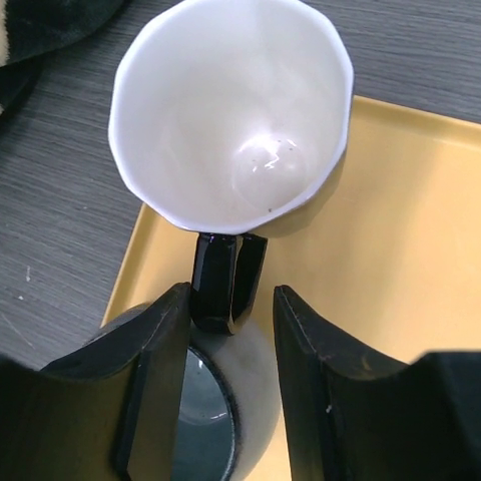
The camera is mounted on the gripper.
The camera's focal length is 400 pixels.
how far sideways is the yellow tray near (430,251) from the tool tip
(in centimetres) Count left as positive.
-10.7
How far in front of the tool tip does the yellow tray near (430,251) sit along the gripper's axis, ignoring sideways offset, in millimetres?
51
